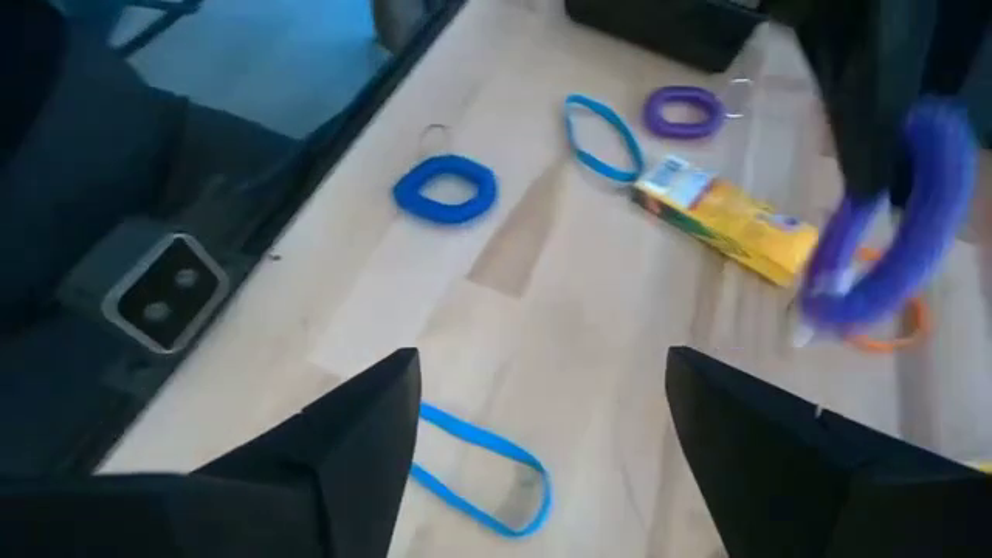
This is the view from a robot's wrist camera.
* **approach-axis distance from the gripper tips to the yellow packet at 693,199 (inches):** 7.0
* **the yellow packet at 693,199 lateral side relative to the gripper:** right
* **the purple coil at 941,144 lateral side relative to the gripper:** right
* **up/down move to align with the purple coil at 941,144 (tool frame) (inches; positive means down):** -1.7
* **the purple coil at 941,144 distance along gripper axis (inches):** 1.1
